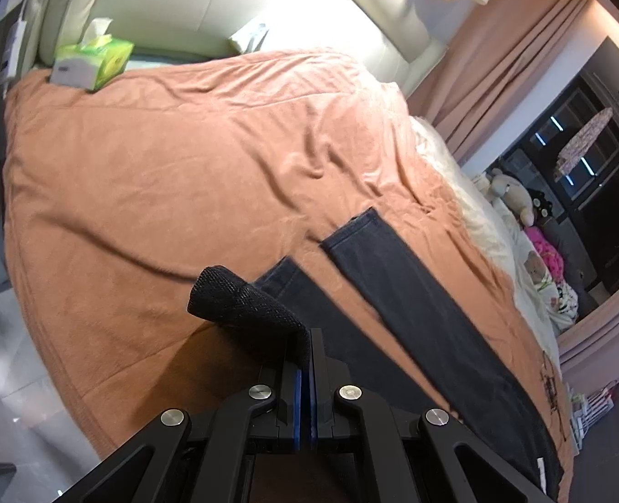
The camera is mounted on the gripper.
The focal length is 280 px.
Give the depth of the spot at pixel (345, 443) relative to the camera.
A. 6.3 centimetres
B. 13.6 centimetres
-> A.
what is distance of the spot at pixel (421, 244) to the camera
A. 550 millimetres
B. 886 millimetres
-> A.
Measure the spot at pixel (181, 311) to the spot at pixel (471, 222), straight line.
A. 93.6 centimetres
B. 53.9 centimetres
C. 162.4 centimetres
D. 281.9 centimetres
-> A.
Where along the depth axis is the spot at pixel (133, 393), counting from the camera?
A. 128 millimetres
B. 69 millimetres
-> A.
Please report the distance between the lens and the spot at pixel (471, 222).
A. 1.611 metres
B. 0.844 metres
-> B.
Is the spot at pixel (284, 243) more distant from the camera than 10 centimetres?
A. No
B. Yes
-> B.
